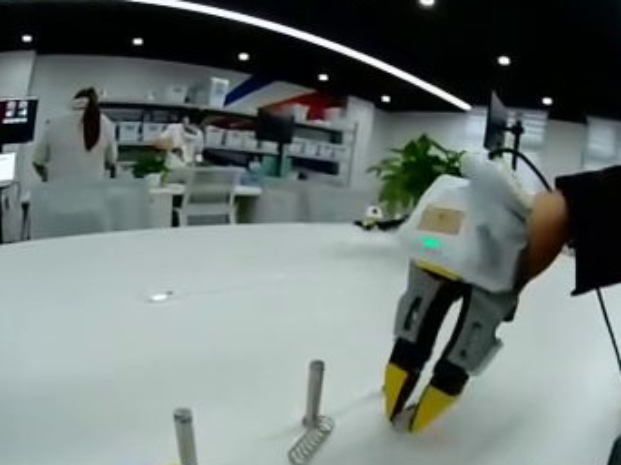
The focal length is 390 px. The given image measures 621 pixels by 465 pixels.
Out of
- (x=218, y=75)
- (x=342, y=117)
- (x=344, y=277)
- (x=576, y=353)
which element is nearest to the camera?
(x=576, y=353)

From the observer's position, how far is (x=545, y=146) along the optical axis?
4931 mm

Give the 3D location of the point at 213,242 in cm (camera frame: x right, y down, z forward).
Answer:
(-26.2, 2.1, 101.3)

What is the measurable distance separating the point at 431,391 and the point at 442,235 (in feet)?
0.401

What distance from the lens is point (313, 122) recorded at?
21.748 ft

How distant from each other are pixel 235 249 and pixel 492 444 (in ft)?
2.496

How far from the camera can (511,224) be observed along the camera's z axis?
7.38 inches

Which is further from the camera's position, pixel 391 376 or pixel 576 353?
pixel 576 353

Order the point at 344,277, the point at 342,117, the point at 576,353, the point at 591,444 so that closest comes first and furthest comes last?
the point at 591,444, the point at 576,353, the point at 344,277, the point at 342,117

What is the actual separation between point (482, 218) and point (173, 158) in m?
4.355

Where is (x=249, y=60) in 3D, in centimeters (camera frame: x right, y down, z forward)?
(-107.4, -286.9, 591.3)

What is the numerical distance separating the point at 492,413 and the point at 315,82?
6890mm

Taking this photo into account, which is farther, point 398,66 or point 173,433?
point 398,66

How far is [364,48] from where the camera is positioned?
4.725 metres

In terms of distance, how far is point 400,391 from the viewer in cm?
27.1

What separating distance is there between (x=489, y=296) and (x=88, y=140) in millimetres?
2504

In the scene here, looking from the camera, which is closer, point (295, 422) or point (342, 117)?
point (295, 422)

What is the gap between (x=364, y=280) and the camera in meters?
0.757

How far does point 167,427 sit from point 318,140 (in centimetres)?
672.0

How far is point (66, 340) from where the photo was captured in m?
0.382

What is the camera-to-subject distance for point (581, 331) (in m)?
0.552

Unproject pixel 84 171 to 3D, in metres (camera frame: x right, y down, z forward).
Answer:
(-1.439, -0.438, 2.125)

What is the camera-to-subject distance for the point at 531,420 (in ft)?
0.959
